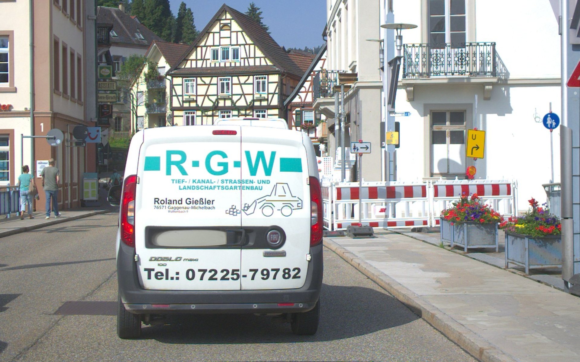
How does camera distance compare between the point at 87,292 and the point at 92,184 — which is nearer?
the point at 87,292

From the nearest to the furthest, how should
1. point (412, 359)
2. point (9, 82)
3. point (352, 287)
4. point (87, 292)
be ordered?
point (412, 359), point (87, 292), point (352, 287), point (9, 82)

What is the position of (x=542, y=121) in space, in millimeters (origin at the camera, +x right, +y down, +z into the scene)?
(6666, -1450, 27123)

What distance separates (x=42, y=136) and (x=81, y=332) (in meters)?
26.6

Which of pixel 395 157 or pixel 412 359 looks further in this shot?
pixel 395 157

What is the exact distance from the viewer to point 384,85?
2753cm

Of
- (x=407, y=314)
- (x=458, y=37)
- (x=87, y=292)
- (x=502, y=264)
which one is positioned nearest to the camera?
(x=407, y=314)

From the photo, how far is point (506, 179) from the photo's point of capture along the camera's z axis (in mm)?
27249

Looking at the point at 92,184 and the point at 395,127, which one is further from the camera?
the point at 92,184

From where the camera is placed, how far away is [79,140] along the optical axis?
131 feet

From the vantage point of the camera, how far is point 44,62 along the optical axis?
3672 centimetres

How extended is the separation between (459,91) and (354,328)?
60.5 ft

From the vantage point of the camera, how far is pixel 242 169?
8392 mm

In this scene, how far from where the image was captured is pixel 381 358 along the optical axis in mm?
8129

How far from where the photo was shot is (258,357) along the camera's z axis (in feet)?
27.0

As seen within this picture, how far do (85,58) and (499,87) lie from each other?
21.8 m

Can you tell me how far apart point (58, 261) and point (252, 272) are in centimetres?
897

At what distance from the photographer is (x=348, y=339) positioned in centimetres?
915

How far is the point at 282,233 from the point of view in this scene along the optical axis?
8353 millimetres

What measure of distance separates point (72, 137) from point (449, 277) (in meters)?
24.1

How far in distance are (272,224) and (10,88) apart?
1189 inches

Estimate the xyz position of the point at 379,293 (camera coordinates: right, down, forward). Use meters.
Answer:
(1.09, 1.39, 12.40)

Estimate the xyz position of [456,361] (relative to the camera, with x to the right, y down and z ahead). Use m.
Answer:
(1.33, 1.44, 8.15)
